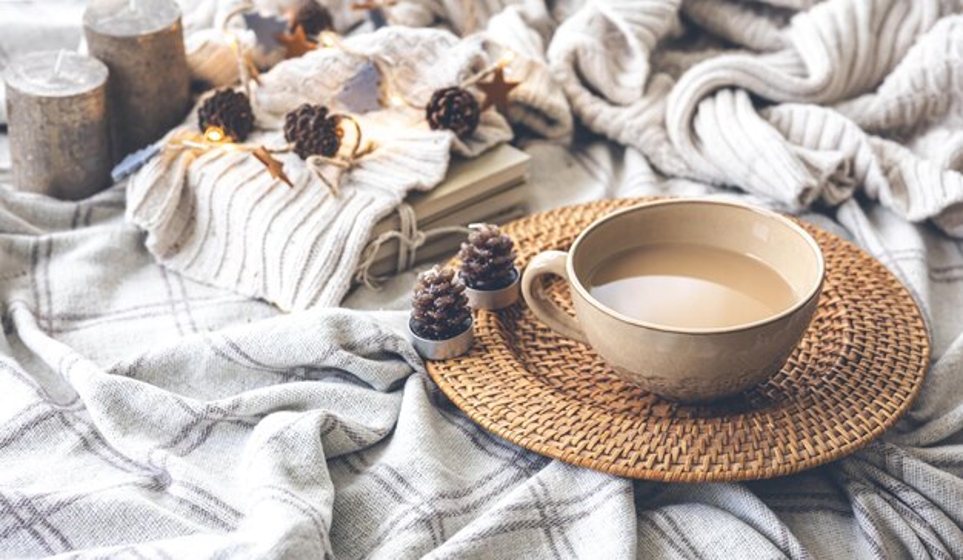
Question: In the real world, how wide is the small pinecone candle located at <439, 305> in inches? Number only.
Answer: 1.4

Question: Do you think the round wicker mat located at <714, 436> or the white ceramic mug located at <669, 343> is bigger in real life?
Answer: round wicker mat

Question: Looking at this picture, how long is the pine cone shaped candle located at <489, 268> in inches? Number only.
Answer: 1.7

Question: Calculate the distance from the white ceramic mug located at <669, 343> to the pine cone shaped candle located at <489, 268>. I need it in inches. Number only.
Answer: 5.5

